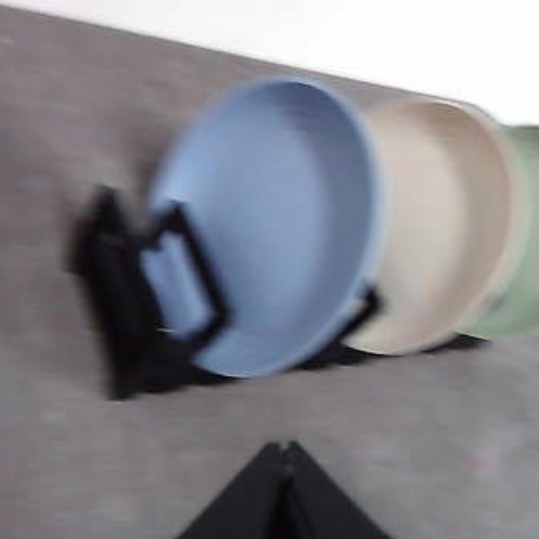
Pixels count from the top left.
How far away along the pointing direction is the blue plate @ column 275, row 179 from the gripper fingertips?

roughly 399 mm

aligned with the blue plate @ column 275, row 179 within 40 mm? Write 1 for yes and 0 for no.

1

